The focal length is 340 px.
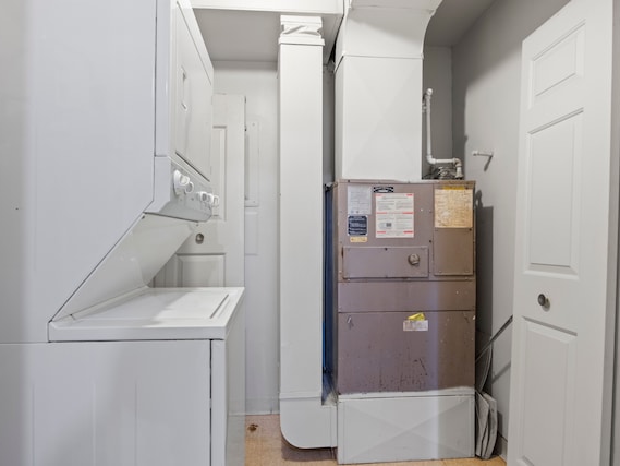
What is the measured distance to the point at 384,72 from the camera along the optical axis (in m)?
2.16

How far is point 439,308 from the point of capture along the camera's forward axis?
2.11 meters

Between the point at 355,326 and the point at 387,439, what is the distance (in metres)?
0.72

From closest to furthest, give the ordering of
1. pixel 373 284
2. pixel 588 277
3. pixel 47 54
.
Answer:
pixel 47 54 < pixel 588 277 < pixel 373 284

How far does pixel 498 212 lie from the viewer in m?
2.24

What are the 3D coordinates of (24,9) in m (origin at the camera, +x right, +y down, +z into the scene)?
(-0.89, -0.70, 1.05)

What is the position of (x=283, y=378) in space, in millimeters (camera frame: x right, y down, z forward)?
(-164, 900, 2132)

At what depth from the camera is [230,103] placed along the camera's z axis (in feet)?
8.12

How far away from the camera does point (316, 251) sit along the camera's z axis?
2.18 meters

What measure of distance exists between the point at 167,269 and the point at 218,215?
52 cm

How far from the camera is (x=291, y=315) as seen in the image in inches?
84.8

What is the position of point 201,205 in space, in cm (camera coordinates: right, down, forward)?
(-49, -12, 152)

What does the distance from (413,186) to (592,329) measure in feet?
3.50

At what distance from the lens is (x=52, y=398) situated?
1054 mm

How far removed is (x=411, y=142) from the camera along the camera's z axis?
2191 mm

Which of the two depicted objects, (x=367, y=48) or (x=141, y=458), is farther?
(x=367, y=48)

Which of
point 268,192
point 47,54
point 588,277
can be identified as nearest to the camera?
point 47,54

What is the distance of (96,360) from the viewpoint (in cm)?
107

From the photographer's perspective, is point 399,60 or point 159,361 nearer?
point 159,361

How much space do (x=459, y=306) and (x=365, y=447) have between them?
1.02 m

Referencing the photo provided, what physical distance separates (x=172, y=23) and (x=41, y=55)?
42 cm

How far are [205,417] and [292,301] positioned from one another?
1090mm
